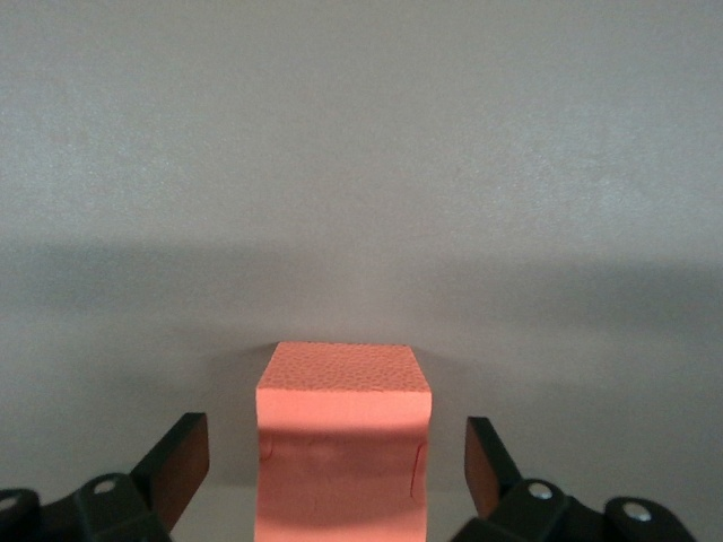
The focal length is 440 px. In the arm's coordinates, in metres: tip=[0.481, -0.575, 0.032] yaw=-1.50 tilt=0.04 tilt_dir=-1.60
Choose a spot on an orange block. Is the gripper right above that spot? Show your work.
Orange block: at (345, 409)
Spot straight below the gripper: (337, 441)
Gap right in the image ≈ 0.003 m
Gap up in the image ≈ 0.021 m
Image right, in the arm's axes = (cos(yaw), sin(yaw)) = (cos(-1.50), sin(-1.50)) = (0.071, -0.997)
Image up, in the arm's axes = (-sin(yaw), cos(yaw)) = (0.997, 0.071)
Move = gap right × image right + gap up × image up = 0.003 × (0.071, -0.997) + 0.021 × (0.997, 0.071) = (0.021, -0.002) m
New position = tip + move = (0.481, -0.575) + (0.021, -0.002) = (0.502, -0.577) m
Distance to move = √(0.021² + (-0.002)²) = 0.021 m
Lined up (within 0.02 m)? 0.021 ≥ 0.02, so no
